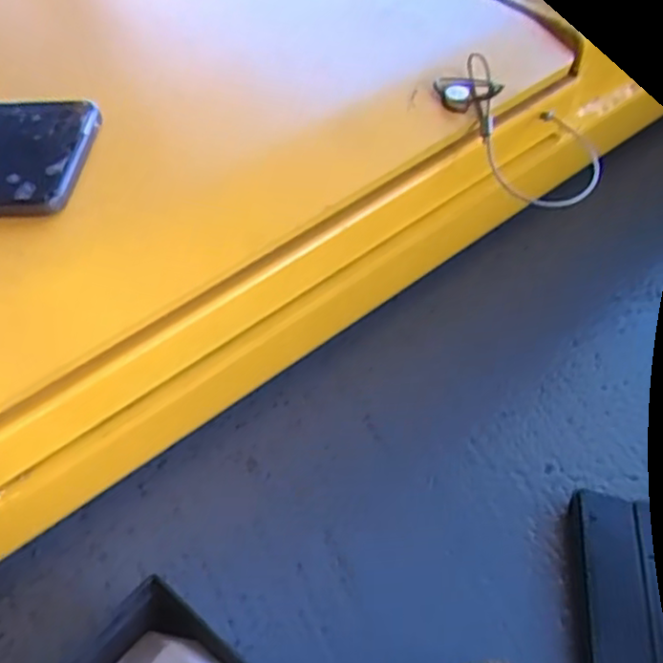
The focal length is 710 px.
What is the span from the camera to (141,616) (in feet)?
1.180

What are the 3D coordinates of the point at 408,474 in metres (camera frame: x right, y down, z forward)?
(0.047, 0.087, 0.434)

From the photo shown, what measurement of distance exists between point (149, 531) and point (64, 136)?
0.755ft

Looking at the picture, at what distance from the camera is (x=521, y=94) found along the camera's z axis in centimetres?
35.8

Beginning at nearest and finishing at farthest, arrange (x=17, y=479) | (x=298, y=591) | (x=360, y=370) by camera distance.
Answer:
(x=17, y=479) → (x=298, y=591) → (x=360, y=370)

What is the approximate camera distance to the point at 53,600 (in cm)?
39.7

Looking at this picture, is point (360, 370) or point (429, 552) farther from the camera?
point (360, 370)

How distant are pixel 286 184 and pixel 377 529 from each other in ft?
0.679

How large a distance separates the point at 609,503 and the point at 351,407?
0.164 meters

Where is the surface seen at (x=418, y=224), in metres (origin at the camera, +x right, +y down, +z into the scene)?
(0.045, -0.056, 0.369)

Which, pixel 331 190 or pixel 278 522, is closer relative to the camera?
pixel 331 190

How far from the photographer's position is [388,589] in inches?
15.46

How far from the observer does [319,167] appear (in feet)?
1.072

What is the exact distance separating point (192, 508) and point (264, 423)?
69 mm

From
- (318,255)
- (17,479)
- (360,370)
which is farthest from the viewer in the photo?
(360,370)

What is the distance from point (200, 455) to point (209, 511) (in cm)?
3.8

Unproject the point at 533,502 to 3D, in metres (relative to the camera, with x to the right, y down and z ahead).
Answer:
(0.117, 0.099, 0.412)

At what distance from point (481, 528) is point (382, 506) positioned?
0.058 metres

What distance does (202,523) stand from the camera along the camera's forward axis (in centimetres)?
42.5

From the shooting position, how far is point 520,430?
0.445 meters

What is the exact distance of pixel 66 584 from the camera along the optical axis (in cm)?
40.4

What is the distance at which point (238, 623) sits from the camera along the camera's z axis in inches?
15.19
